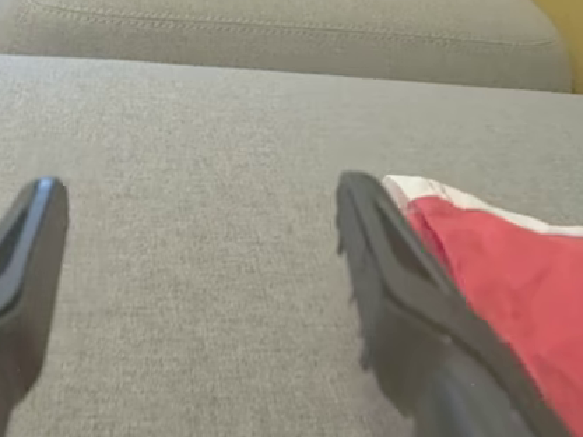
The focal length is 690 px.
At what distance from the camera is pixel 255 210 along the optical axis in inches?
11.25

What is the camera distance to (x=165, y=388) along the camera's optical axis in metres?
0.212

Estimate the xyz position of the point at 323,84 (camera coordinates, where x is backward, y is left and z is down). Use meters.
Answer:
(-0.410, -0.019, -0.081)

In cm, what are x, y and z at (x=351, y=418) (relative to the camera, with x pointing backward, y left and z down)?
(-22.0, -1.7, 6.0)

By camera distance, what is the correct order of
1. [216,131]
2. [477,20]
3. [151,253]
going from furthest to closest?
1. [477,20]
2. [216,131]
3. [151,253]

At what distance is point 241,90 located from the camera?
38.3 centimetres

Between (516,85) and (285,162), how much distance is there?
0.411 metres

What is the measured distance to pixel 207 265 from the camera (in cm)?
25.4

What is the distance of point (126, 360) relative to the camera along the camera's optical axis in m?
0.216

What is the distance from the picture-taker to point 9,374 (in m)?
0.077

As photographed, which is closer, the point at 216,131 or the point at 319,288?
the point at 319,288

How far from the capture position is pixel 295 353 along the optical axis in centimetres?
23.3

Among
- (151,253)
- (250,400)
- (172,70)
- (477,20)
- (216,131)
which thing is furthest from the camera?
(477,20)

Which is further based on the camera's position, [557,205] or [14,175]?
[557,205]

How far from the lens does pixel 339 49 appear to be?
1.921 ft

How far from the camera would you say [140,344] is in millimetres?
221

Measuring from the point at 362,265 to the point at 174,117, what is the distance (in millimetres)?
257

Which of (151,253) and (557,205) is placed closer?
(151,253)

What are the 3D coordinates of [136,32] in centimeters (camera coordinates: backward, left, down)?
(-52.7, 12.4, -14.9)

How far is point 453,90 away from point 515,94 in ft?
0.151

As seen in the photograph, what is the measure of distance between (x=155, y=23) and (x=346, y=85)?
19.9 centimetres

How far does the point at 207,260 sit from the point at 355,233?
0.537ft

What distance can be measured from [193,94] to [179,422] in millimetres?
210
